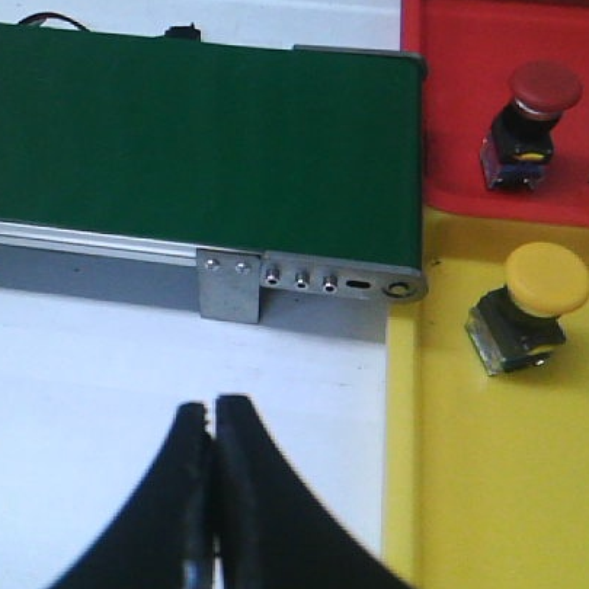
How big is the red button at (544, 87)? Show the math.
Actual size ≈ 3.7 cm
Edge pixels: (511, 87), (582, 87)
Apparent size = 582 − 511 = 71 px
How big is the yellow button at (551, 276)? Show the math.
Actual size ≈ 3.6 cm
Edge pixels: (509, 290), (584, 266)
Apparent size = √((584 − 509)² + (290 − 266)²) = 79 px
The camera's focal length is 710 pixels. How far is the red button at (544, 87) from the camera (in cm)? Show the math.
Distance = focal length × actual size ÷ apparent size = 710 × 3.7 ÷ 71 = 37.0 cm
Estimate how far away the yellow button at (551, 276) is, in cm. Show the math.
Distance = focal length × actual size ÷ apparent size = 710 × 3.6 ÷ 79 = 32.4 cm
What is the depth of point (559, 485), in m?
0.350
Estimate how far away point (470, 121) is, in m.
0.485
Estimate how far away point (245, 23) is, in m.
0.551
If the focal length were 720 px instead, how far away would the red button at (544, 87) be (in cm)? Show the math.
Distance = focal length × actual size ÷ apparent size = 720 × 3.7 ÷ 71 = 37.5 cm
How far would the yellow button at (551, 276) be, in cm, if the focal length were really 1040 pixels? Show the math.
Distance = focal length × actual size ÷ apparent size = 1040 × 3.6 ÷ 79 = 47.4 cm
